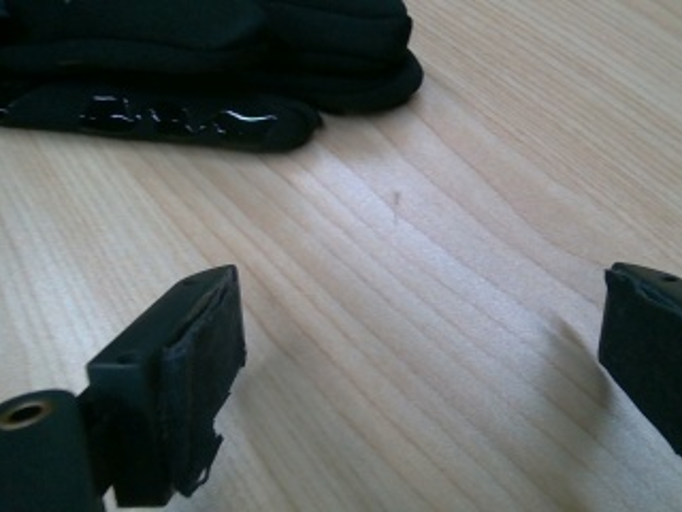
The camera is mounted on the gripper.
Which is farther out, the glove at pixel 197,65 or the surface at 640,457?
the glove at pixel 197,65
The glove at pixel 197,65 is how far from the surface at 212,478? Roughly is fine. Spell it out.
ten centimetres
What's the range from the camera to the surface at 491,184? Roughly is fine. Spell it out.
twelve centimetres
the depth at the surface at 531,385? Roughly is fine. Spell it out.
ten centimetres
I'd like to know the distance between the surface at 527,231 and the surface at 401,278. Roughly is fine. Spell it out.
four centimetres
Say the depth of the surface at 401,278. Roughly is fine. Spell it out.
eleven centimetres
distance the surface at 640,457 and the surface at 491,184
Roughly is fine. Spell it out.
seven centimetres
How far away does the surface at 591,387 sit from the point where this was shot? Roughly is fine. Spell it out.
ten centimetres
